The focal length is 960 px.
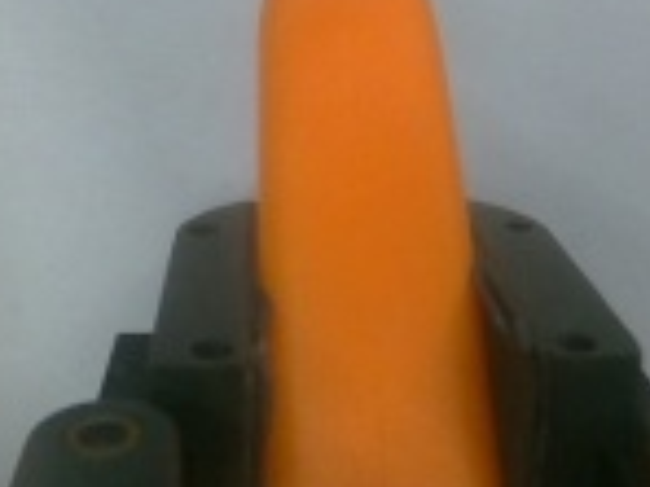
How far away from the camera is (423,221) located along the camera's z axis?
0.09m

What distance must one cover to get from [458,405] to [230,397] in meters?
0.02

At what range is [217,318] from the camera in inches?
3.29

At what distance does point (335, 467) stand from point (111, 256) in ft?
0.33

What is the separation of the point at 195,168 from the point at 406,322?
3.91 inches

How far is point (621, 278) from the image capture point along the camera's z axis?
0.18m

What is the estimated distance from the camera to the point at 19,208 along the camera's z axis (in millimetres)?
172

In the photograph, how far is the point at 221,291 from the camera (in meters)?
0.09

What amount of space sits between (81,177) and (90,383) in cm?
4.1

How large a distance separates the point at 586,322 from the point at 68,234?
11.3 centimetres

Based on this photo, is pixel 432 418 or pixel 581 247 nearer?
pixel 432 418

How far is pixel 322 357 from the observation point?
0.281ft

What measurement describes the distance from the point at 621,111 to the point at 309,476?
0.14m

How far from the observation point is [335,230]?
0.301 ft

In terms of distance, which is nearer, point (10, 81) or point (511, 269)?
point (511, 269)

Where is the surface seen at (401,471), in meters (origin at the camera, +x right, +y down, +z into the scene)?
(0.006, 0.019, 0.080)

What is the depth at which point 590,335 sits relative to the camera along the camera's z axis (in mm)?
79

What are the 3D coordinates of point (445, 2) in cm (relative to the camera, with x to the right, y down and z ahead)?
(2.5, -5.1, 20.2)

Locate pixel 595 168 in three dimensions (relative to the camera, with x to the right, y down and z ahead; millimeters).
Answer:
(52, -14, 186)

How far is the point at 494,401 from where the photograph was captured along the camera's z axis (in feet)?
0.28
